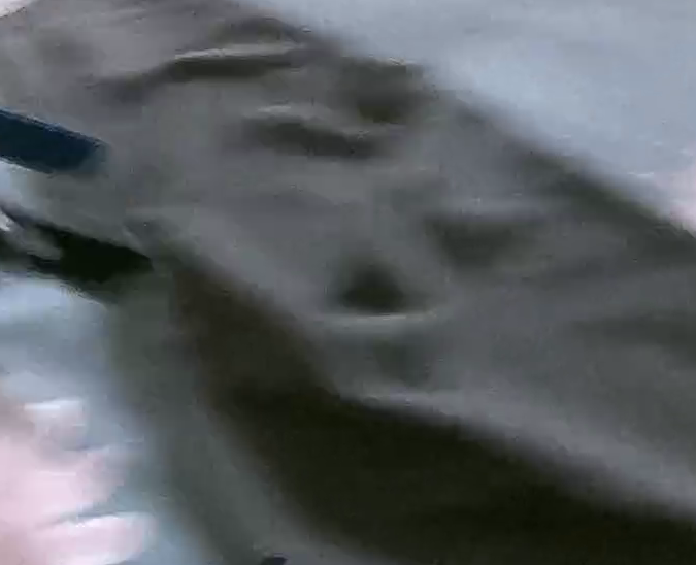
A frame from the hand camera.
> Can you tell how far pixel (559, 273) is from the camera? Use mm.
I'd estimate 229 millimetres.
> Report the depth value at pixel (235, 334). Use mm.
I'd estimate 235 millimetres.
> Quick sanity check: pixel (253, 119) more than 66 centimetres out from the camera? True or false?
false
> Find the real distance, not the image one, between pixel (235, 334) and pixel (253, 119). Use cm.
Estimated: 11.2 centimetres.
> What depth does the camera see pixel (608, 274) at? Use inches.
8.8 inches from the camera.
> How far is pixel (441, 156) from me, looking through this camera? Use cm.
I'd say 27.2 centimetres.
